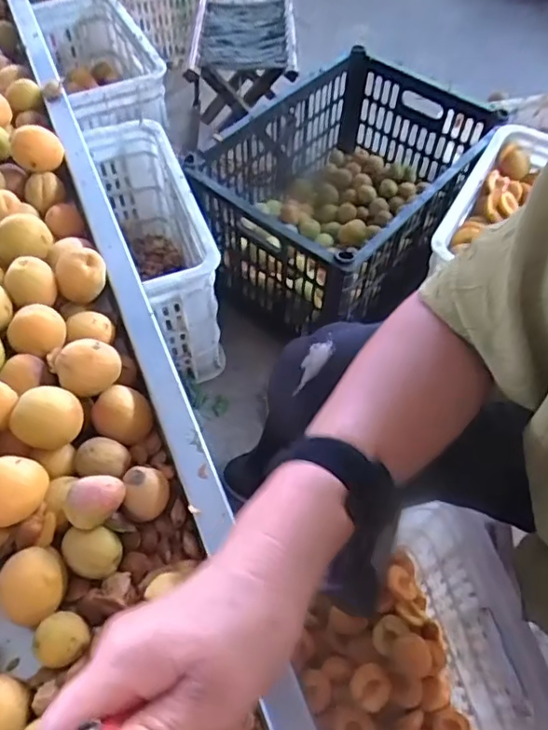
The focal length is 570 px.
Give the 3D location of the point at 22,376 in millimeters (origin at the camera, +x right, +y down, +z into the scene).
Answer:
(-201, 9, 460)

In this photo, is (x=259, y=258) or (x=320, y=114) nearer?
(x=259, y=258)

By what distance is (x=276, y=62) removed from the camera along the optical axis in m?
1.139

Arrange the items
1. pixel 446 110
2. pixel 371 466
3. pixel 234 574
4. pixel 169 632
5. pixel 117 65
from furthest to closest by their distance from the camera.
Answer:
pixel 117 65
pixel 446 110
pixel 371 466
pixel 234 574
pixel 169 632

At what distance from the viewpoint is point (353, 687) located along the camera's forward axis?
68.7 centimetres

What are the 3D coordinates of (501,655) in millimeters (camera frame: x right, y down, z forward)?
(232, 296, 585)

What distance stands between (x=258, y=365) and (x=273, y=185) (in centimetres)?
40.5

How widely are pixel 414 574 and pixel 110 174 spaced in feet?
2.654

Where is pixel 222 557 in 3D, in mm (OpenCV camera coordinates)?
(-24, 90, 269)

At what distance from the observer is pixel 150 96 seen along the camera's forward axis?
41.94 inches

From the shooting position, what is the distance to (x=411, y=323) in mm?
361

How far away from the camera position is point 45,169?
2.028 feet

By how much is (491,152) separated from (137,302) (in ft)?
2.478

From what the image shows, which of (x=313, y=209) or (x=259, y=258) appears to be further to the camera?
(x=313, y=209)

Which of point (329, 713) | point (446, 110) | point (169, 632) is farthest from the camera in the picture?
point (446, 110)

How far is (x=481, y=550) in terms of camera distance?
58.9 centimetres

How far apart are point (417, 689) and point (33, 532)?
0.517 m

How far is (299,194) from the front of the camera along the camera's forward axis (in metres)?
1.172

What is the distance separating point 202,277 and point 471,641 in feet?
1.811

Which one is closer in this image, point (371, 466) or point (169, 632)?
point (169, 632)

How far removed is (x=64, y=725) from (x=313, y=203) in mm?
1083

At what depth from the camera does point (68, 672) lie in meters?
0.390

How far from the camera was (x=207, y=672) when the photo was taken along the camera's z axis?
22.6 cm
